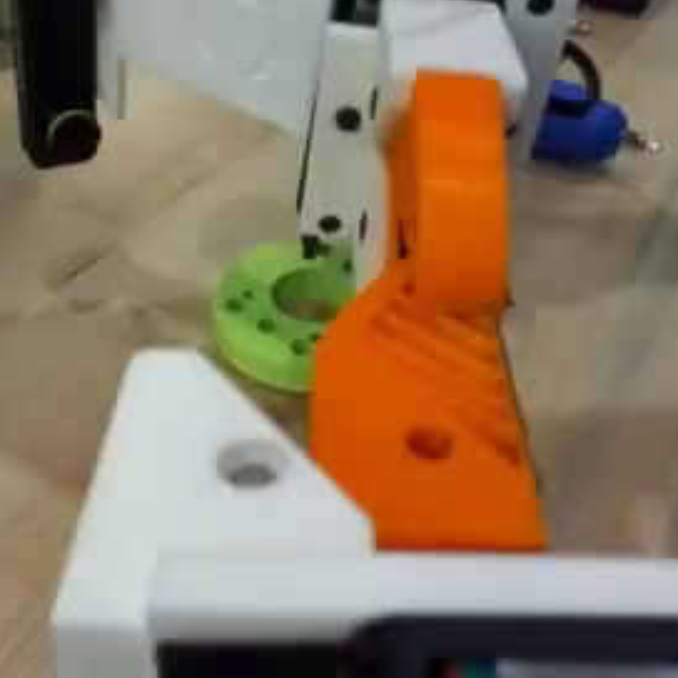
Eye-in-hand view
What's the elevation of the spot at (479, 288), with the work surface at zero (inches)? ~6.6 inches
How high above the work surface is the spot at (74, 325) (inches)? ~0.0 inches
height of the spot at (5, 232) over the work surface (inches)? ~0.0 inches
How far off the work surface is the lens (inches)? ~11.2 inches
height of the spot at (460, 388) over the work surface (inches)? ~6.4 inches
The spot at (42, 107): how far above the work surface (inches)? ~4.6 inches
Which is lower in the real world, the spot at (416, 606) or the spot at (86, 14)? the spot at (86, 14)
